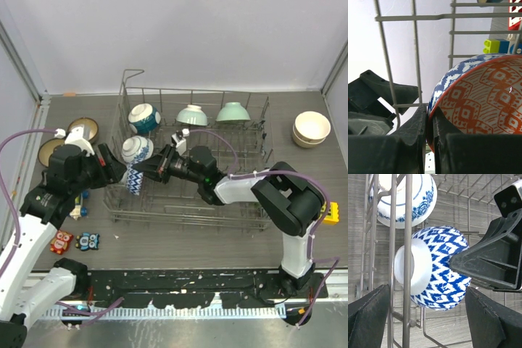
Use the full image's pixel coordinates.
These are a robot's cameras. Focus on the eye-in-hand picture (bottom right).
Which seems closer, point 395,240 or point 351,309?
point 351,309

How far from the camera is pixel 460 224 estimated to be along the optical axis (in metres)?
0.441

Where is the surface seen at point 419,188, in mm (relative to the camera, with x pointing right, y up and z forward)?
(-23, 106, 264)

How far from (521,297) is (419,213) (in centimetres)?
40.1

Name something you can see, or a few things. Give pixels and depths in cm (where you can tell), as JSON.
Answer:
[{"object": "rack wire", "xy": [408, 207]}, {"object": "bowl", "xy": [443, 270], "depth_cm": 19.4}]

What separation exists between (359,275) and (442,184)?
0.909 feet

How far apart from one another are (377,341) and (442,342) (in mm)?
314

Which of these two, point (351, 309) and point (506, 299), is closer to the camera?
point (351, 309)

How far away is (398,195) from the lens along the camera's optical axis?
256 mm

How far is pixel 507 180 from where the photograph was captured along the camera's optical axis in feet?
1.644

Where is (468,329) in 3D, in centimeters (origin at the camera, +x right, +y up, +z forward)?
(7.8, -15.9, 42.0)

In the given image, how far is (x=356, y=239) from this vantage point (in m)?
0.326

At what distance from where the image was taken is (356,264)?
32.2 cm

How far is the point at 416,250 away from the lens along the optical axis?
0.204 metres

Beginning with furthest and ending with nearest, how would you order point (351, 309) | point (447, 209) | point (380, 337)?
point (447, 209) > point (380, 337) > point (351, 309)

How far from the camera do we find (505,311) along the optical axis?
0.294ft

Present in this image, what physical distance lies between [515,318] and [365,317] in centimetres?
7.2

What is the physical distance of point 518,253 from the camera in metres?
0.211
